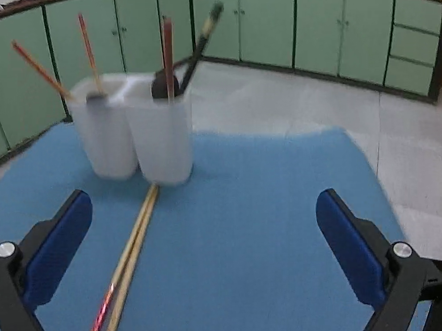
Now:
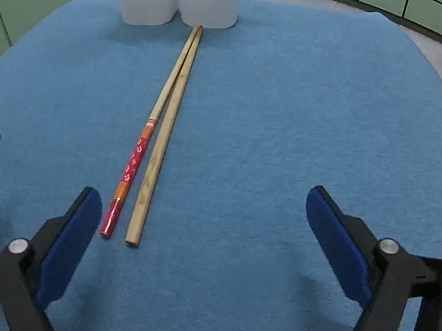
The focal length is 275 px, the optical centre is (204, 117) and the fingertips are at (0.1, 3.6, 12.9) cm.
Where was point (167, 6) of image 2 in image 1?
[129, 162]
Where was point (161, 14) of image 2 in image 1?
[124, 169]
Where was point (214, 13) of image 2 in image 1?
[168, 172]
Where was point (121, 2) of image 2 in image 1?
[90, 156]
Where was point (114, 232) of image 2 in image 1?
out of view
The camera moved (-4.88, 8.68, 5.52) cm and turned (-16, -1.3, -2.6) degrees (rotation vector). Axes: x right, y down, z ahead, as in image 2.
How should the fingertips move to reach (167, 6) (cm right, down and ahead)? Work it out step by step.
In image 1: (129, 162)
Lens distortion: too large to triangulate
Depth ≈ 29.9 cm
Right of the camera ≈ -4.3 cm
Down from the camera ≈ -13.0 cm
Offset = (right, down, depth) - fingertips = (-4.3, -13.0, 29.9) - (0.1, 3.6, 12.9) = (-4.4, -16.6, 17.0) cm
Between the fingers? no
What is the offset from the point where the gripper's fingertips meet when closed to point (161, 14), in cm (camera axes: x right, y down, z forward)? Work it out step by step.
In image 1: (124, 169)
Lens distortion: too large to triangulate
Depth ≈ 30.2 cm
Right of the camera ≈ -5.0 cm
Down from the camera ≈ -12.0 cm
Offset = (right, down, depth) - fingertips = (-5.0, -12.0, 30.2) - (0.1, 3.6, 12.9) = (-5.1, -15.6, 17.3) cm
Between the fingers? no
